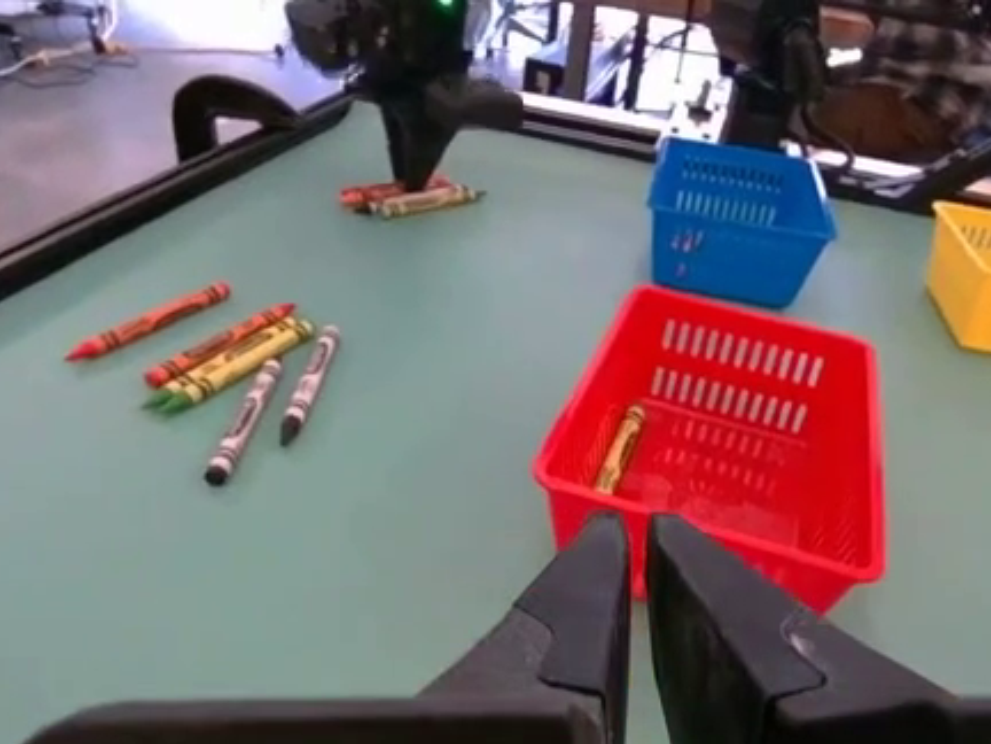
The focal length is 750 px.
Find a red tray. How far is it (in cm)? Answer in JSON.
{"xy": [755, 455], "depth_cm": 35.7}
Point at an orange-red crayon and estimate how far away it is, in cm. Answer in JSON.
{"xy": [196, 301], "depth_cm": 40.5}
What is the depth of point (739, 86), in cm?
60.9
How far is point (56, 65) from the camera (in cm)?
353.5
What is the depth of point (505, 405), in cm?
37.3
